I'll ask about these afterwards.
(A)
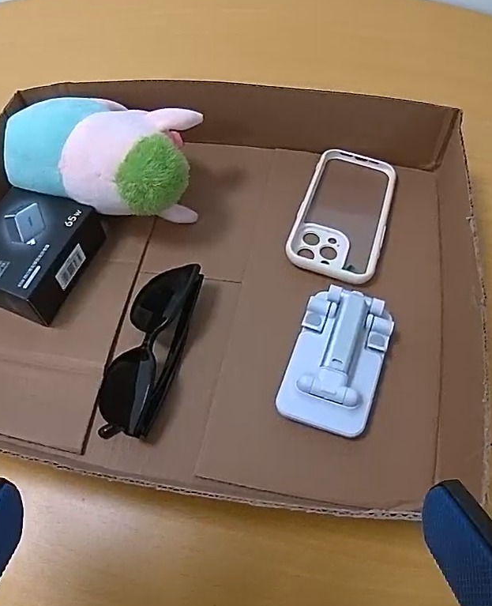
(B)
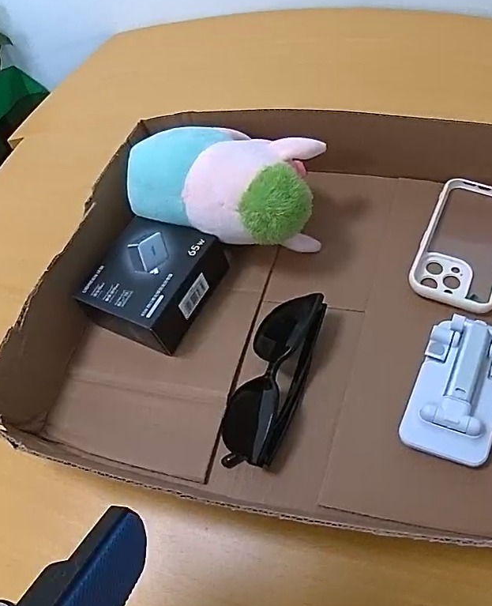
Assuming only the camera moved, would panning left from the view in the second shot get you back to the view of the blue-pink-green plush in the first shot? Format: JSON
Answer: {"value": "no"}
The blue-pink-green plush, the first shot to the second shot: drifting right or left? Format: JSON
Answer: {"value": "right"}
